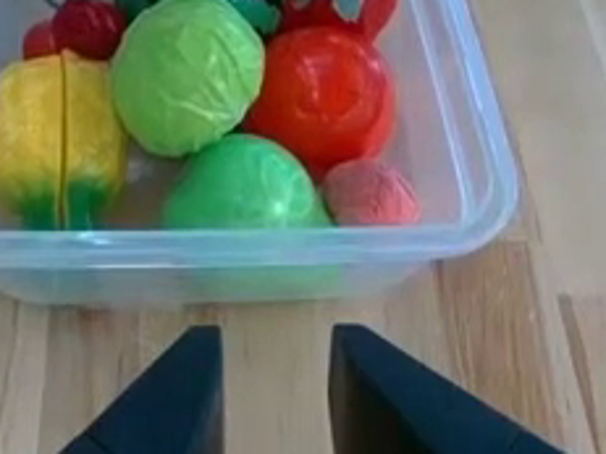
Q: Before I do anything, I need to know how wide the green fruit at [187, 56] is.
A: around 49 millimetres
